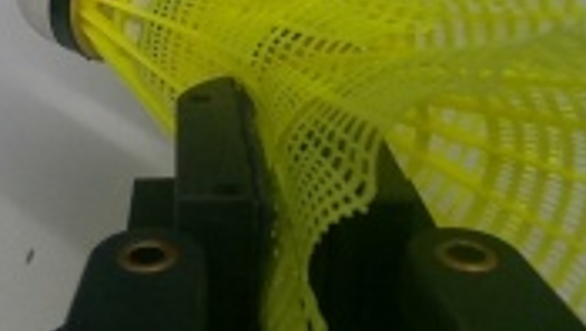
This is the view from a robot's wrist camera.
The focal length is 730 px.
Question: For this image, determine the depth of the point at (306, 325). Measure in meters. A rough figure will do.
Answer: About 0.08 m from the camera.

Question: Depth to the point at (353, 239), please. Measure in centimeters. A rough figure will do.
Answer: Roughly 7 cm.

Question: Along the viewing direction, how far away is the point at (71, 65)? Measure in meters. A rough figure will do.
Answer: 0.20 m, roughly.

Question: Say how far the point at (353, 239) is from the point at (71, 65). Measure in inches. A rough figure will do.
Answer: That's roughly 6 in.

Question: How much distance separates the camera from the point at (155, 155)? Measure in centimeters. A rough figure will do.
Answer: Estimated at 18 cm.

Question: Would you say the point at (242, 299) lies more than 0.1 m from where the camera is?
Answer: No.

